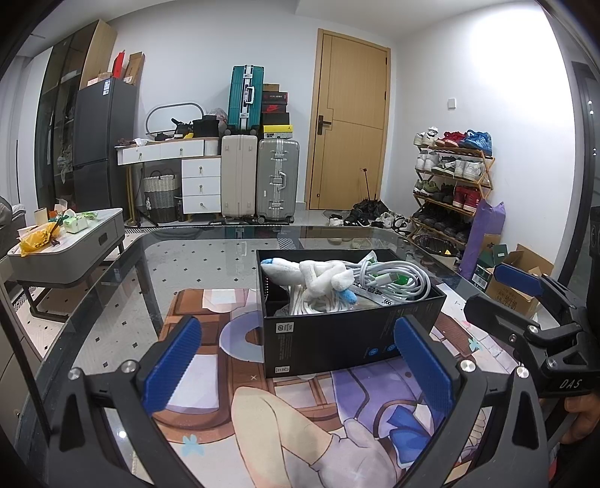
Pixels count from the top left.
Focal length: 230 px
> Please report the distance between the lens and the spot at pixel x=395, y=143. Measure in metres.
2.325
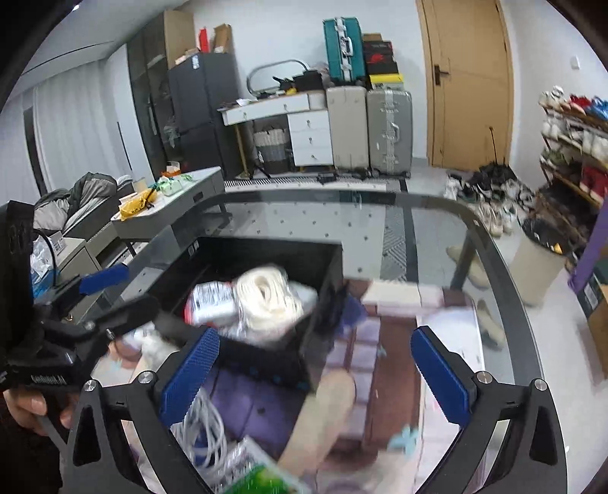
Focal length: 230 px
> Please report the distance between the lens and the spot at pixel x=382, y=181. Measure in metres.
1.695
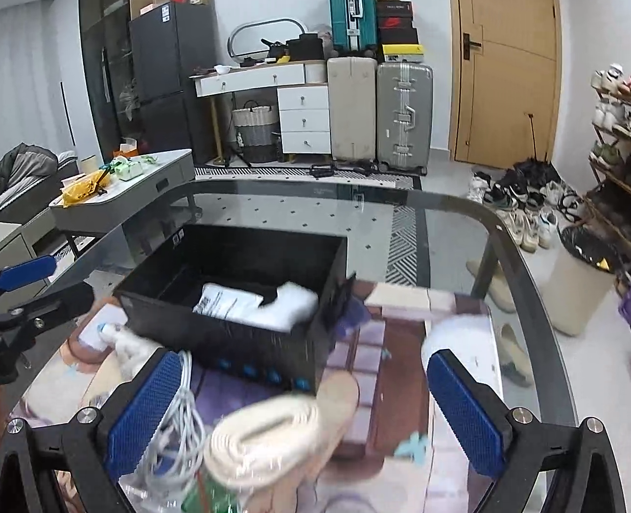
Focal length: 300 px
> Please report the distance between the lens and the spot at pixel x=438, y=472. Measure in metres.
0.154
